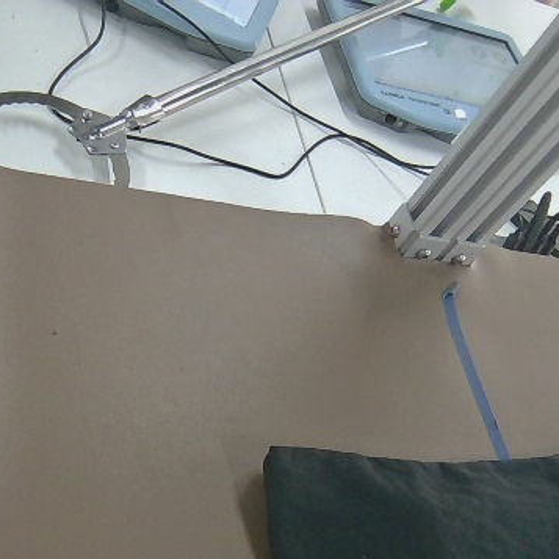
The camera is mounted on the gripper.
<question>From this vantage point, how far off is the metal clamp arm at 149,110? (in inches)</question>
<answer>24.8</answer>
